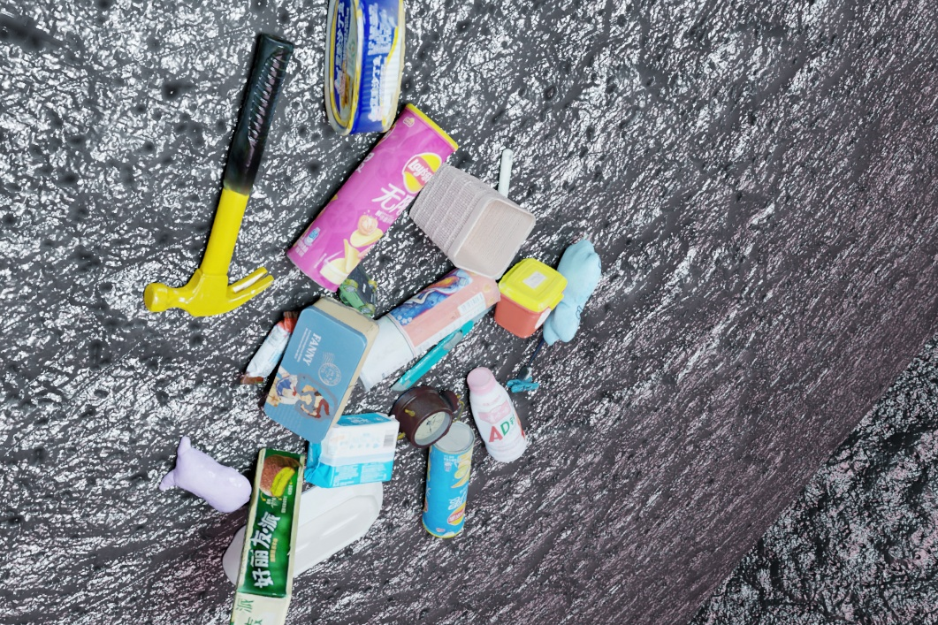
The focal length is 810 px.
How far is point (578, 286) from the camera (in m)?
1.141
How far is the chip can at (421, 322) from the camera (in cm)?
104.5
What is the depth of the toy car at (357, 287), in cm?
96.4
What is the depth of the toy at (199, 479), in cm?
99.7
